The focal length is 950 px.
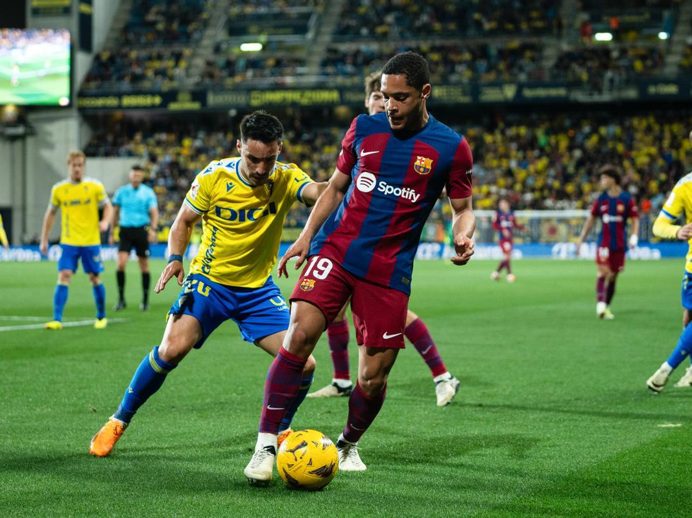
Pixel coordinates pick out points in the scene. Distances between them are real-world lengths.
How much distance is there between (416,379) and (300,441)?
153 inches

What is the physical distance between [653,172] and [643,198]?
173cm

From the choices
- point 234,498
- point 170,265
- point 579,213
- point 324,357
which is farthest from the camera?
point 579,213

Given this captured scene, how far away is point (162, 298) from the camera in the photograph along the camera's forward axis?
59.9 feet

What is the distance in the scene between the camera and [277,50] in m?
45.4

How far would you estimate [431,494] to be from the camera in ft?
15.2

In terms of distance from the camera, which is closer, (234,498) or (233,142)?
(234,498)

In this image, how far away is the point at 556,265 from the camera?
1218 inches

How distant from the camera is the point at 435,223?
36.7 m

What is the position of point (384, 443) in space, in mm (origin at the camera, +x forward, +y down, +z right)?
(5837, 1136, 235)

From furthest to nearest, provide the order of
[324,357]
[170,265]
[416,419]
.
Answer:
[324,357] > [416,419] > [170,265]

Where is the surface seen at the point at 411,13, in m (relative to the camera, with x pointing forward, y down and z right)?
(44.61, -11.50, 3.07)

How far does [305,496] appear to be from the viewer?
4640mm

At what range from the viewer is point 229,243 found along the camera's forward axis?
5.73m

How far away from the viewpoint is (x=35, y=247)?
39956 millimetres

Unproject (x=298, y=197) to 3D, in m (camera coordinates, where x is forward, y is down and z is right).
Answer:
(5.75, -0.37, -0.29)

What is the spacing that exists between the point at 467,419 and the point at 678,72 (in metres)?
35.4

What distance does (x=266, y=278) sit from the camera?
5876 mm

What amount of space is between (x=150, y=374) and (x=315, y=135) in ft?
129

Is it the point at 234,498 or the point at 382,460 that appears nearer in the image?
the point at 234,498

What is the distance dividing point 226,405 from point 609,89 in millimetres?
33943

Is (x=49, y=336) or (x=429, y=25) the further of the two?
(x=429, y=25)

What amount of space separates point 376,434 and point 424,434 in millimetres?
309
